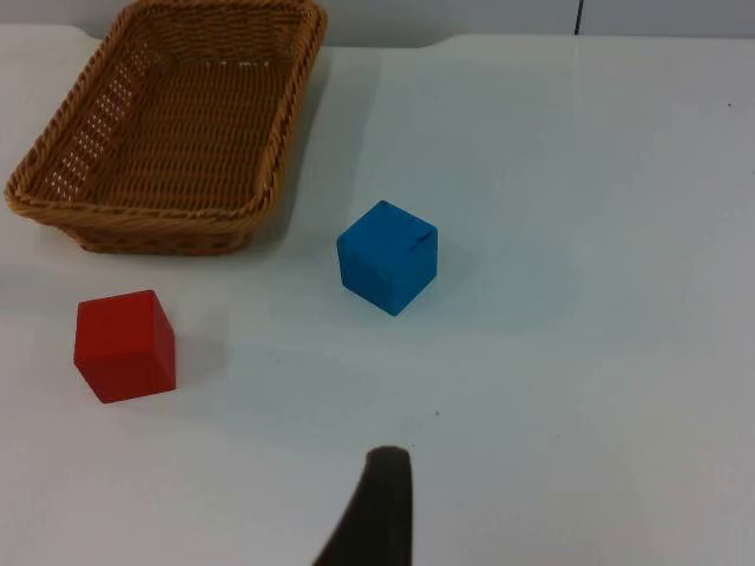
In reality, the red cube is 6.7 centimetres wide.
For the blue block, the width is 7.0 centimetres.
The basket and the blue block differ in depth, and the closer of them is the blue block.
